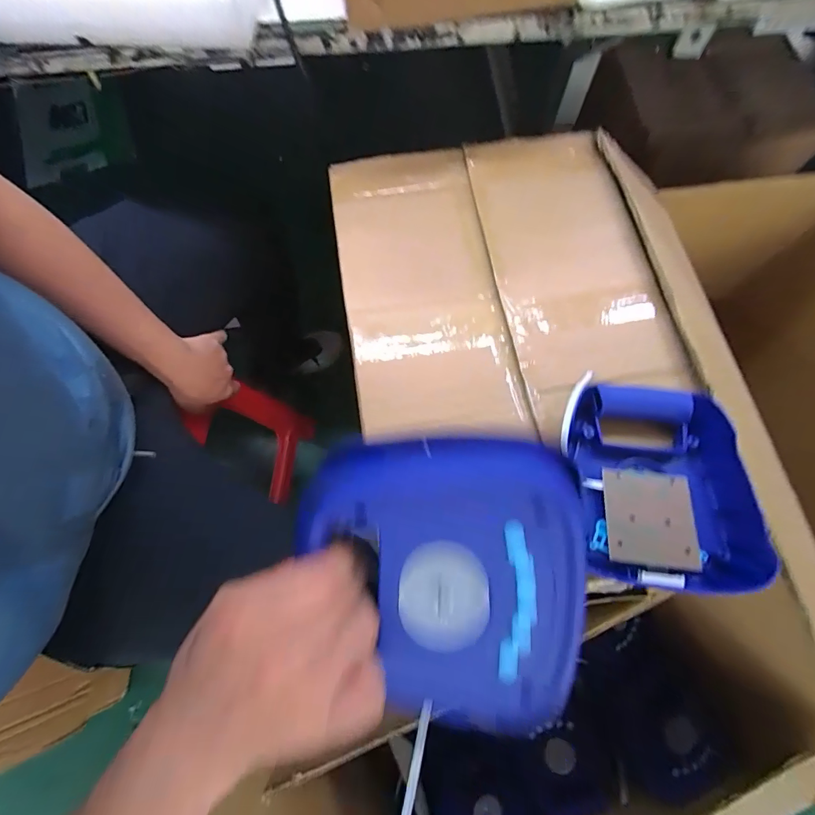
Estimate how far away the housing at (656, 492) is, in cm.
35.9
